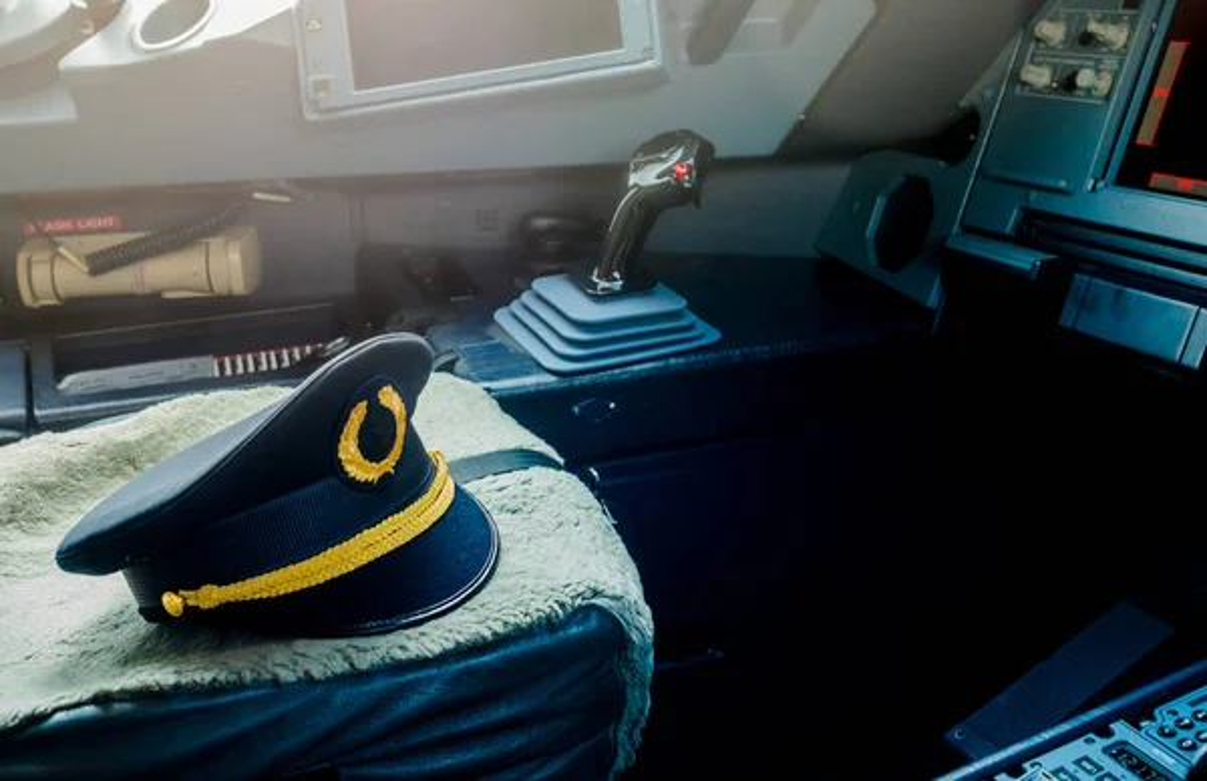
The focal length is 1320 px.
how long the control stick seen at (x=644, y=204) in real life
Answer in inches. 7.3 in.
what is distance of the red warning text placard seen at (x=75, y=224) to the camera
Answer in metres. 1.319 m.
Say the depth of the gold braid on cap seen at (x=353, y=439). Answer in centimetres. 77.8 cm.
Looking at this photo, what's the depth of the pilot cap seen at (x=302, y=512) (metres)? 0.768 m.
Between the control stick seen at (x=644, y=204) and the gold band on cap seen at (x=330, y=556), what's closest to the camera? The gold band on cap.
